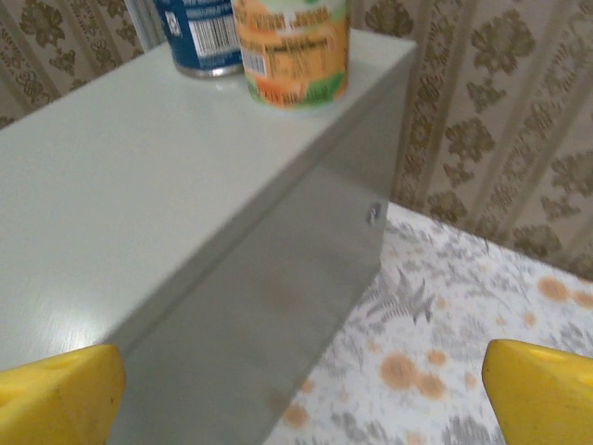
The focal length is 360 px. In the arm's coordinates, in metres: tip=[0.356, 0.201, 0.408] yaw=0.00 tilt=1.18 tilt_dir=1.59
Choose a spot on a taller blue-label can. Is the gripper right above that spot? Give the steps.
Taller blue-label can: at (198, 27)
Where the gripper would land: (312, 410)
Error right in the image ≈ -0.068 m
Error up in the image ≈ 0.241 m
Image right, in the arm's axes = (cos(yaw), sin(yaw)) = (cos(0.00), sin(0.00)) = (1.000, 0.000)
Image up, in the arm's axes = (-sin(yaw), cos(yaw)) = (0.000, 1.000)
Move = error right × image right + error up × image up = -0.068 × (1.000, 0.000) + 0.241 × (0.000, 1.000) = (-0.068, 0.241) m
Target = tip + move = (0.356, 0.201) + (-0.068, 0.241) = (0.288, 0.442) m
Distance to move = √((-0.068)² + 0.241²) = 0.250 m
Lined up (within 0.02 m)? 0.250 ≥ 0.02, so no
